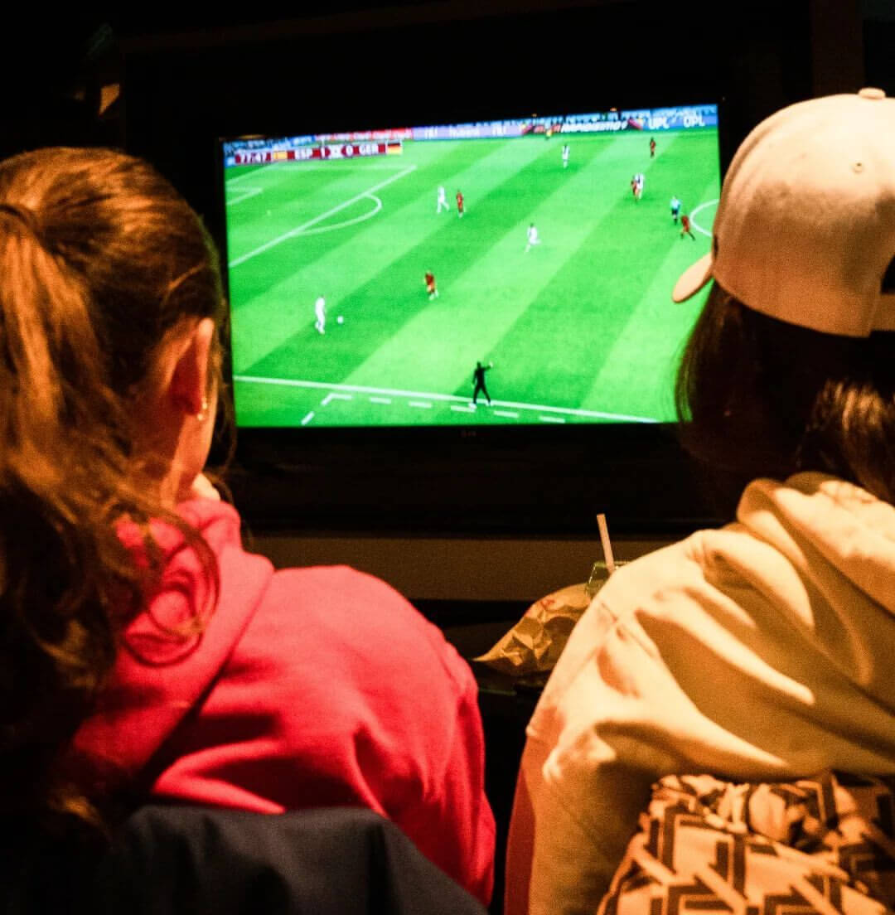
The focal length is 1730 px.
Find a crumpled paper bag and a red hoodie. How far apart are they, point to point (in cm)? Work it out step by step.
Crumpled paper bag: at (539, 633), depth ~ 225.1 cm
Red hoodie: at (294, 701), depth ~ 138.5 cm
Offset across the image ~ 24.5 cm
Depth offset = 225.1 - 138.5 = 86.6 cm
Total distance = sqrt(offset across the image**2 + depth offset**2) = sqrt(24.5**2 + 86.6**2) = 90.0 cm
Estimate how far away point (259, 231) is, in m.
2.729
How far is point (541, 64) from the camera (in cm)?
269.6
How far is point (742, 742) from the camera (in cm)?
138.8
